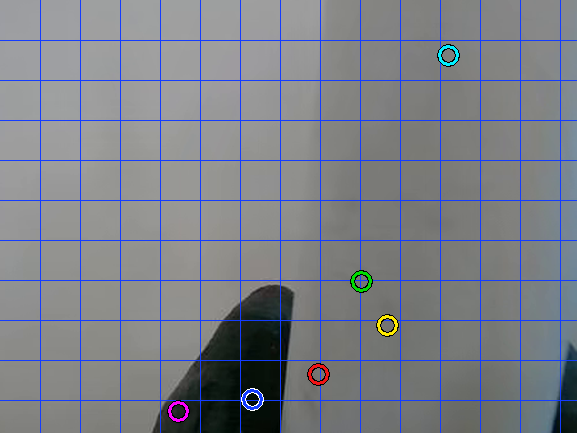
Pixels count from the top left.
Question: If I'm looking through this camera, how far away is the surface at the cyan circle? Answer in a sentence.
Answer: The estimated depth of the surface at the cyan circle from the camera is 2.6 inches.

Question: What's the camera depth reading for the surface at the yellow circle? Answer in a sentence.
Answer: The camera's distance to the surface at the yellow circle comes out to 2.2 inches.

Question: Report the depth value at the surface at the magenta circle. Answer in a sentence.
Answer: The distance between the lens and the surface at the magenta circle is 2.5 inches.

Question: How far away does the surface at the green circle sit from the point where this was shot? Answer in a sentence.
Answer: From the viewpoint of this photo, the surface at the green circle is 2.3 inches away.

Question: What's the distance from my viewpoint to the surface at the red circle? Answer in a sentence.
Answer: The z-distance from the camera to the surface at the red circle is 2.3 inches.

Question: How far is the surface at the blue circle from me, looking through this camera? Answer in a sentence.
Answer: In this image, the depth of the surface at the blue circle is roughly 2.5 inches.

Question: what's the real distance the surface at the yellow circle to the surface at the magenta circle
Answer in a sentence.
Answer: As the crow flies, the surface at the yellow circle to the surface at the magenta circle is 1.1 inches.

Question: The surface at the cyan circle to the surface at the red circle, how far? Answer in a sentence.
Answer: Measured in 3D, the distance from the surface at the cyan circle to the surface at the red circle is 1.7 inches.

